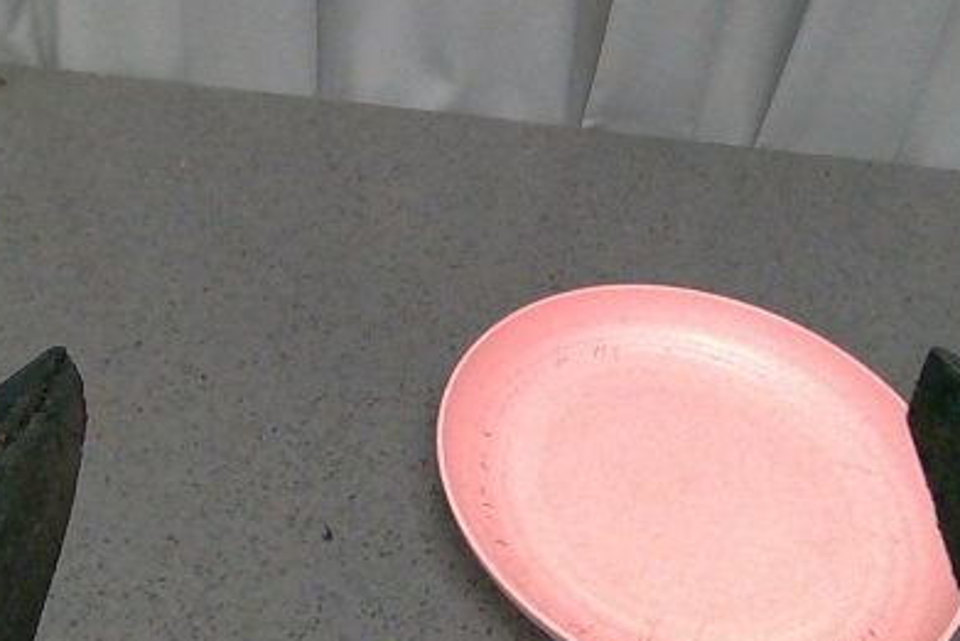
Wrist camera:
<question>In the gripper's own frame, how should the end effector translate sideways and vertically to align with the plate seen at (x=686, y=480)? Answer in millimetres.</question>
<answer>120 mm right; 263 mm down</answer>
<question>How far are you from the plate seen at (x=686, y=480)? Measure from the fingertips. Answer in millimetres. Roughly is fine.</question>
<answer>about 377 mm</answer>
